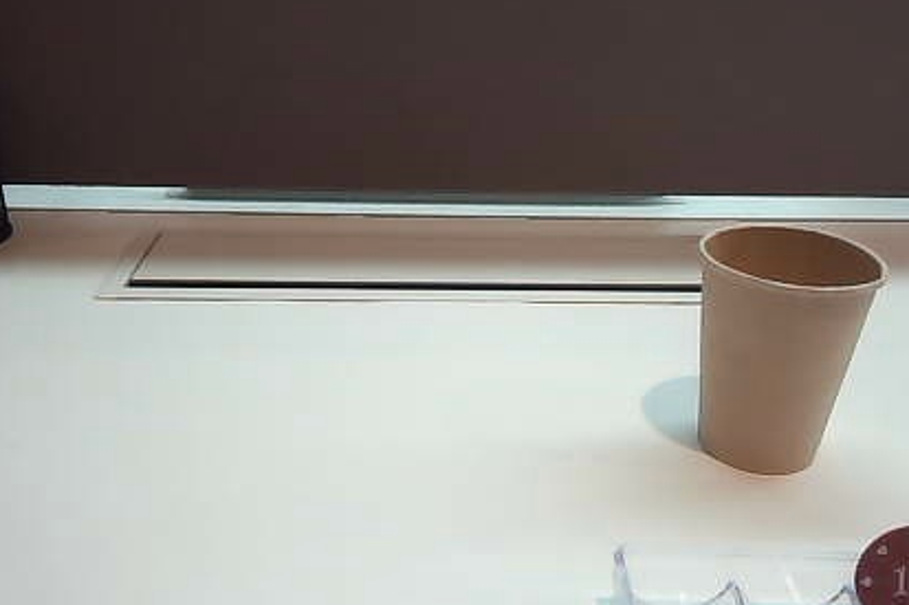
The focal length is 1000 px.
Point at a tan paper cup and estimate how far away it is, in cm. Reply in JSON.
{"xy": [789, 289], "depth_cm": 39.3}
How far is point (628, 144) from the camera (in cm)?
70.2
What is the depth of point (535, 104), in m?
0.68
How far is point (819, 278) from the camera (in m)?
0.44
